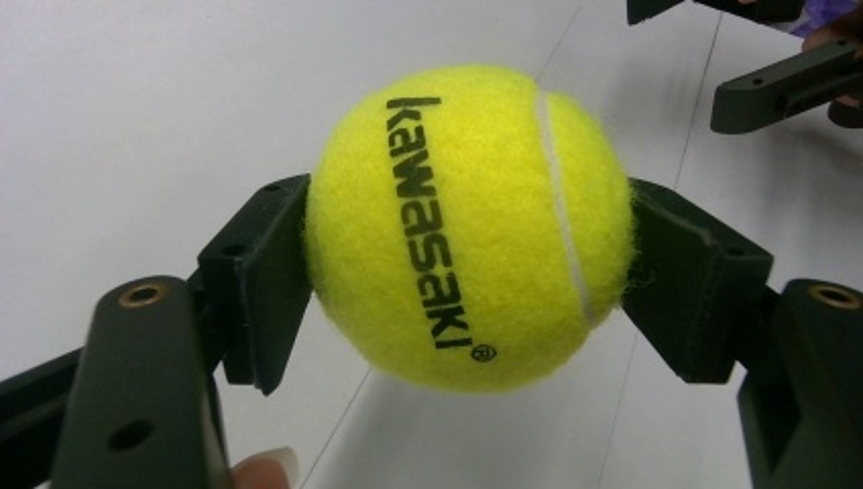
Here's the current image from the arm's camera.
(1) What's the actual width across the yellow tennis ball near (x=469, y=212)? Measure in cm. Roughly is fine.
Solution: 6 cm
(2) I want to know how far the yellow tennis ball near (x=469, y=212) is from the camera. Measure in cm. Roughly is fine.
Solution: 8 cm
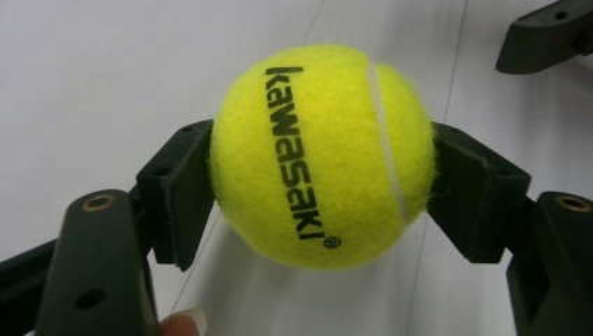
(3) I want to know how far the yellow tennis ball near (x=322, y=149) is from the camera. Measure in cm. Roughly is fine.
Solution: 7 cm
